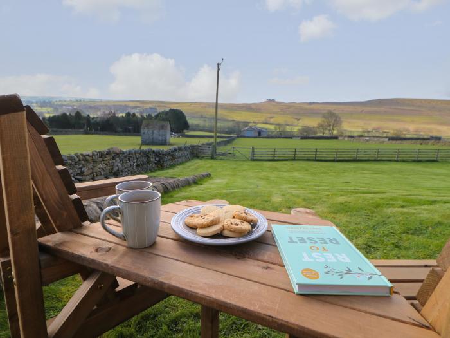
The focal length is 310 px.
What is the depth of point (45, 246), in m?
0.60
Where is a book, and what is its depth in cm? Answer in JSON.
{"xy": [327, 262], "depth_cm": 51.5}
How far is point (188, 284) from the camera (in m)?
0.47
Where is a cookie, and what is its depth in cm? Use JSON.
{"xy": [202, 220], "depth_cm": 61.4}
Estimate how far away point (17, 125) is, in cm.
52.6
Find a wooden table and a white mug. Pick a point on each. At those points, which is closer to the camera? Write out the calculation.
Wooden table: pixel (238, 281), depth ≈ 48.2 cm
White mug: pixel (136, 217), depth ≈ 54.9 cm
Depths: 48.2 < 54.9
Closer: wooden table
